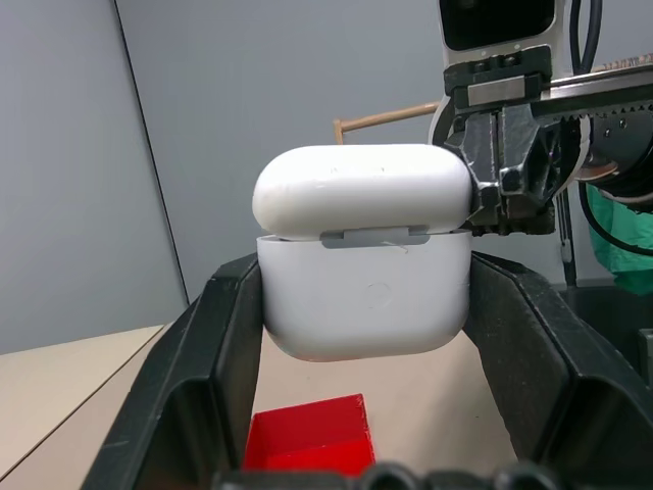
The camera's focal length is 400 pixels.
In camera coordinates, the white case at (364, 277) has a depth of 84 millimeters.
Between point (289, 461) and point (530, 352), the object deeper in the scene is point (289, 461).
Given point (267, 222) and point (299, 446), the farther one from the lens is point (299, 446).
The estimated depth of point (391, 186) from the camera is 79 millimeters.
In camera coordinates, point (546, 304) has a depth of 68 millimeters.
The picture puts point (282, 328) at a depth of 88 millimeters.
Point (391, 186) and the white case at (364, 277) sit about 20 millimeters from each other.
